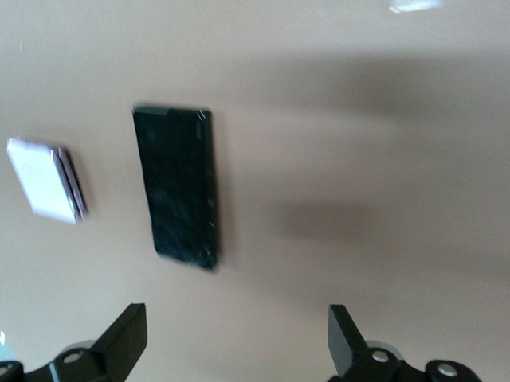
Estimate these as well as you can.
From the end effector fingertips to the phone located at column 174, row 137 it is 15.2 cm.
